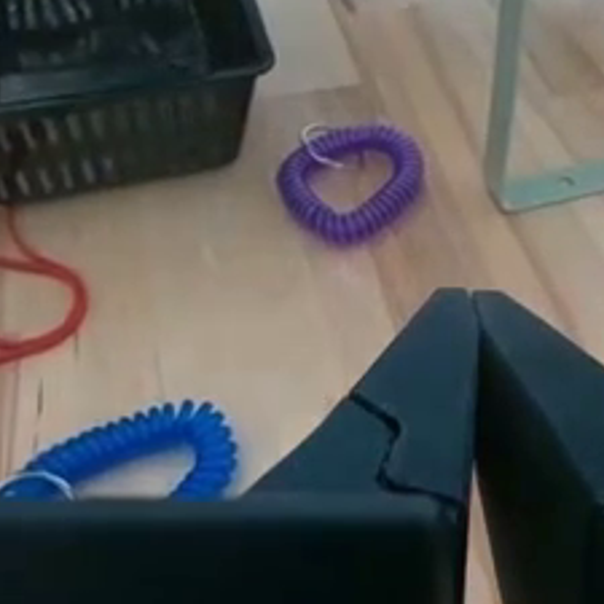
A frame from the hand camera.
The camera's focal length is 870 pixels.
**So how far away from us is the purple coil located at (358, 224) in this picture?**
Approximately 28.4 centimeters.

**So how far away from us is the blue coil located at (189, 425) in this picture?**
Approximately 22.5 centimeters.

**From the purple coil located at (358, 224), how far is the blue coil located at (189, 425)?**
roughly 8.7 centimeters

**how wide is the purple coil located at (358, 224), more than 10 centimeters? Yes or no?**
no

